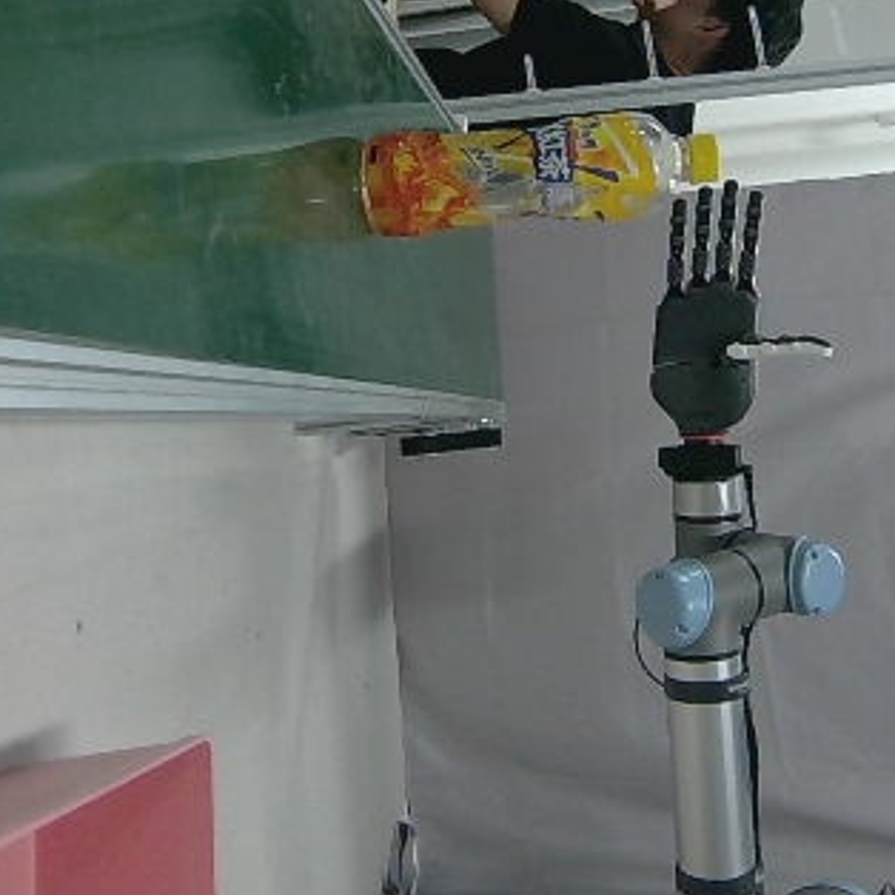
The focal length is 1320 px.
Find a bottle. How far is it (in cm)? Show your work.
Location: (597, 166)
Edge pixels: (537, 127), (544, 215)
Size in the image = √((544 − 537)² + (215 − 127)²) = 88 px
Actual size ≈ 5.9 cm
Distance = focal length × actual size / size in the image = 1320 × 5.9 / 88 = 88.5 cm
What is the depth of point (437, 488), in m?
1.766
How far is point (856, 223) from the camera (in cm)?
176.7
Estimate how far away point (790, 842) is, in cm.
169.3
